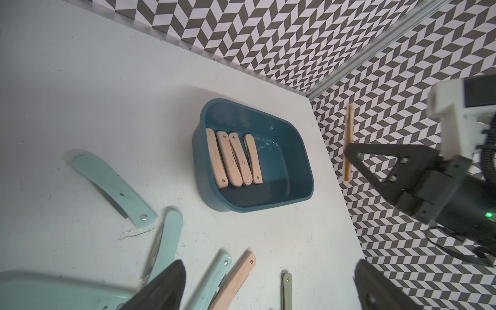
lateral correction for the blue storage box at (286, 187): right: 5.9 cm
